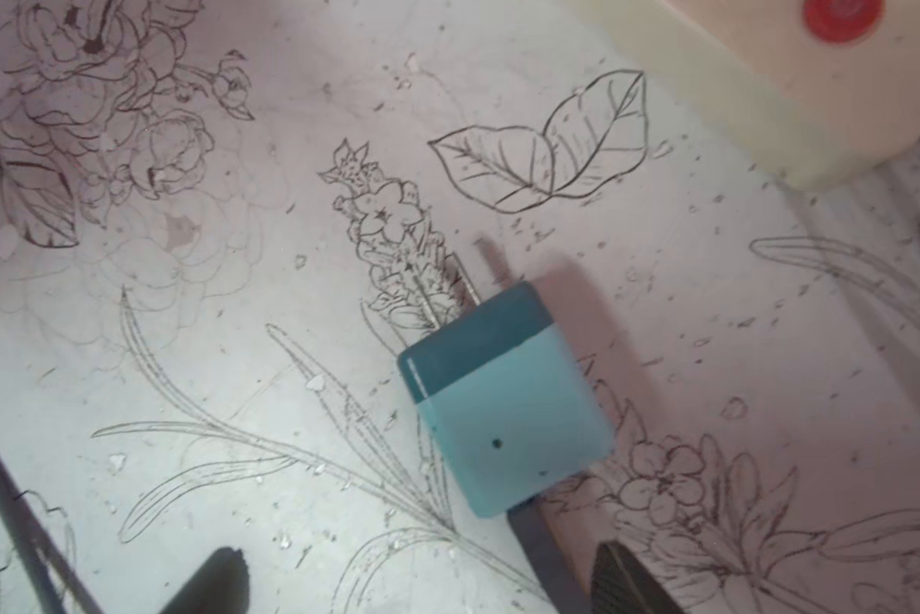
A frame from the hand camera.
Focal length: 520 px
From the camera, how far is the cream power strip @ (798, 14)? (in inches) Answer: I'd estimate 4.8 in.
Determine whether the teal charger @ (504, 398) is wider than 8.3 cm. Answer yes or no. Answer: no
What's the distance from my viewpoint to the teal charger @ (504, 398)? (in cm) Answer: 13.0 cm or so.
